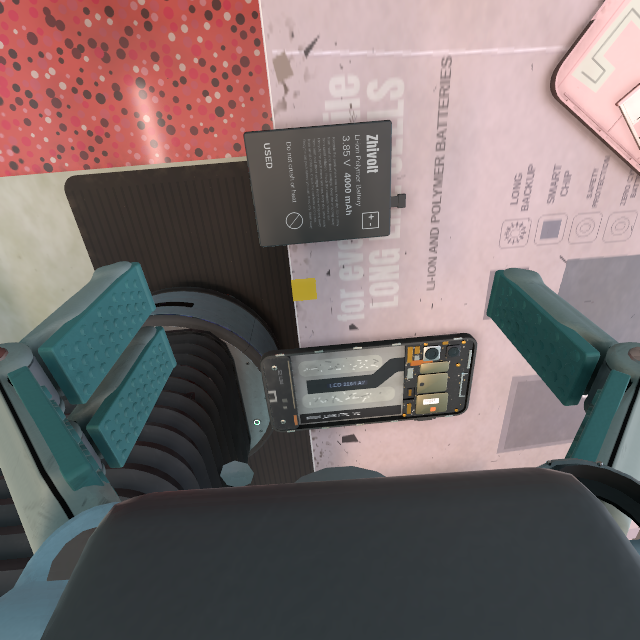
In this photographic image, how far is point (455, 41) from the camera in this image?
18.0 cm

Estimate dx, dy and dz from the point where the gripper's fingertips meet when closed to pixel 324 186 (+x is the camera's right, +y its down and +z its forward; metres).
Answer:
(0.001, -0.069, 0.071)

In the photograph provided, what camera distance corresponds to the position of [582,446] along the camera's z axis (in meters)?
0.066

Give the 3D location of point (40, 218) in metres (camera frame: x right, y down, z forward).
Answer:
(-0.713, -0.259, 0.925)

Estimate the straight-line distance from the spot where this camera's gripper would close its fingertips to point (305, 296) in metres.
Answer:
0.106

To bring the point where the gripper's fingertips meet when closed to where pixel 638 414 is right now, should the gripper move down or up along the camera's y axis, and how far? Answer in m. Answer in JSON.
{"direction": "down", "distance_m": 0.025}

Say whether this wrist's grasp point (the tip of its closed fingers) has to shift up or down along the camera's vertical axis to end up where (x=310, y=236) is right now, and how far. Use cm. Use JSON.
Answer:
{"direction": "up", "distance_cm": 4.4}

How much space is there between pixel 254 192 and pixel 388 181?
0.076 m

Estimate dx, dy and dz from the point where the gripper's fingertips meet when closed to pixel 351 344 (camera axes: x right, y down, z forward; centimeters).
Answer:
(2.1, 2.3, 12.1)

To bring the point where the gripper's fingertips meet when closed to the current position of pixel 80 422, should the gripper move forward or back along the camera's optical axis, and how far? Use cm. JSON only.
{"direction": "back", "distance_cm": 3.3}

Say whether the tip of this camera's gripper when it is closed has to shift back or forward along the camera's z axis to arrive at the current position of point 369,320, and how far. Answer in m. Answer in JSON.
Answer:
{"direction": "forward", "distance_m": 0.116}

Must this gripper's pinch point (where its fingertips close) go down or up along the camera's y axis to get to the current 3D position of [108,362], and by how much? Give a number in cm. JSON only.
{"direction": "down", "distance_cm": 1.8}

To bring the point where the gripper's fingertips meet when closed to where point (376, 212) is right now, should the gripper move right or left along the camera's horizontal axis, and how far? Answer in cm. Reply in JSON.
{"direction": "right", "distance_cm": 3.1}

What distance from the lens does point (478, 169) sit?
208 millimetres

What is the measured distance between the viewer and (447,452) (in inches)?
12.27

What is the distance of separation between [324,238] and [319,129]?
0.058m

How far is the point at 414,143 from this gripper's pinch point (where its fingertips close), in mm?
124

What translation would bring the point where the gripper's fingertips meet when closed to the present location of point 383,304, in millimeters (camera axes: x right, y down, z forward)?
(41, -5, 111)

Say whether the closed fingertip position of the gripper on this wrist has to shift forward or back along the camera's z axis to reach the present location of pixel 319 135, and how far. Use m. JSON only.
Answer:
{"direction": "forward", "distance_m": 0.059}

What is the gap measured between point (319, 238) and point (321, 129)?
0.058m
